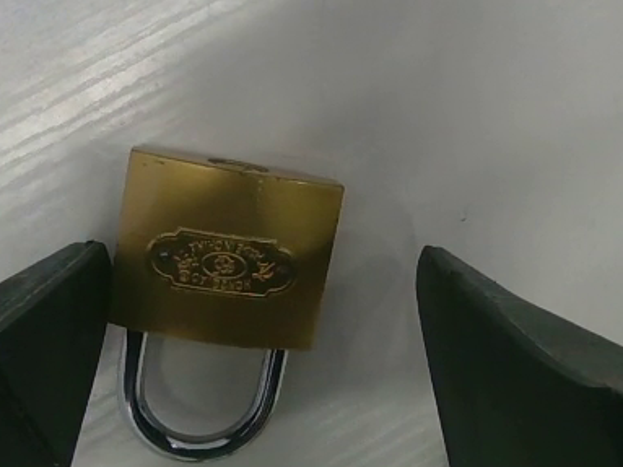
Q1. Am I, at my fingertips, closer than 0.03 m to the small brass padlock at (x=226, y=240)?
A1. Yes

